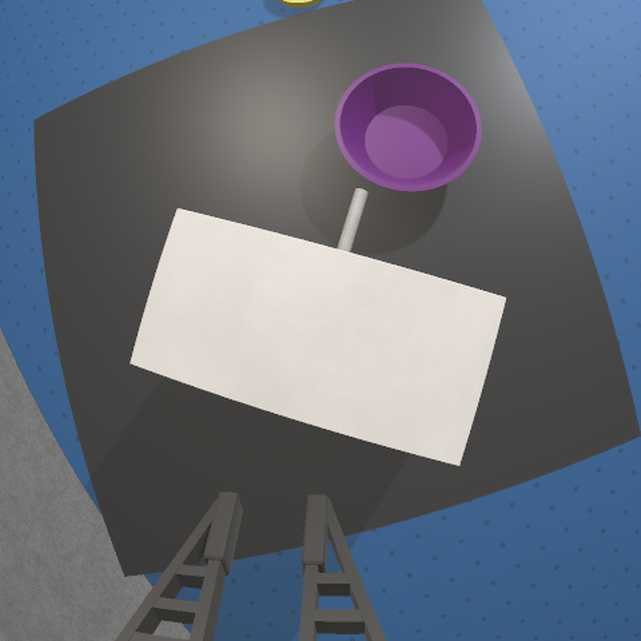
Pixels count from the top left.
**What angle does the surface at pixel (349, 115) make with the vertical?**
~28 degrees

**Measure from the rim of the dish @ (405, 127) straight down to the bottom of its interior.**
~3.0cm

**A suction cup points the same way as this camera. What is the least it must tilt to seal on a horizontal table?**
~8 degrees

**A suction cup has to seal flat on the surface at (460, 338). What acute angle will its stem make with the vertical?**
~0 degrees

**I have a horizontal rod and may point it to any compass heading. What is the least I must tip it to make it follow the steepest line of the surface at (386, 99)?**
~56 degrees

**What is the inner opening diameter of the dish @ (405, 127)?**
~10.0cm

